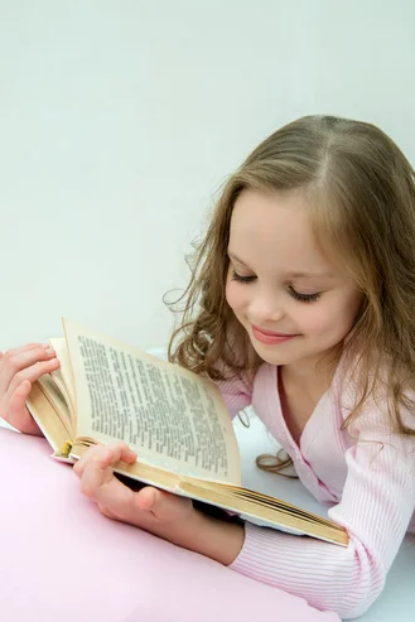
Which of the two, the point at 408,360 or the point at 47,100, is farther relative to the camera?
the point at 47,100

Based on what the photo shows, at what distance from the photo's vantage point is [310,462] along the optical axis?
3.39 ft

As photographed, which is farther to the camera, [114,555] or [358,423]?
[358,423]

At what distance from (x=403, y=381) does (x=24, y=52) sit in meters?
1.20

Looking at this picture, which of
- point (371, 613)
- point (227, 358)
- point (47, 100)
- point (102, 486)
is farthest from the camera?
point (47, 100)

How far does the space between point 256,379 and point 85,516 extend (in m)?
0.38

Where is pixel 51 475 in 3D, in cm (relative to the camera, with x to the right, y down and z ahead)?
(-16, 16, 83)

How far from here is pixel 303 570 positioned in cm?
83

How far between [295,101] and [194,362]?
101cm

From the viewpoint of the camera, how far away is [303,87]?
193 cm

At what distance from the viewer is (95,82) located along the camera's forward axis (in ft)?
5.90

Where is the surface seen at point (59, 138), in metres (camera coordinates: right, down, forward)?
(-0.31, -0.37, 1.79)

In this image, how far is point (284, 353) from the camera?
2.98 ft

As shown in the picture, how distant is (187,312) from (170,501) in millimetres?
390

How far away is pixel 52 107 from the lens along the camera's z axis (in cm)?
178

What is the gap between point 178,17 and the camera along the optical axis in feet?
6.00

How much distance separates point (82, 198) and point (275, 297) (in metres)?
1.04

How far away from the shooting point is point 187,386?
102 cm

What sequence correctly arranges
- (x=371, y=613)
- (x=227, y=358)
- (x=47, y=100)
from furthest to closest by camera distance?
(x=47, y=100) > (x=227, y=358) > (x=371, y=613)

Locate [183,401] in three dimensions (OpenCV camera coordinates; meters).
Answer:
(-0.03, 0.11, 0.98)

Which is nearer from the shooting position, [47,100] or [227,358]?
[227,358]

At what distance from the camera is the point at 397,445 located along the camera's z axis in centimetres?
87

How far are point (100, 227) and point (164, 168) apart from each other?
197 millimetres
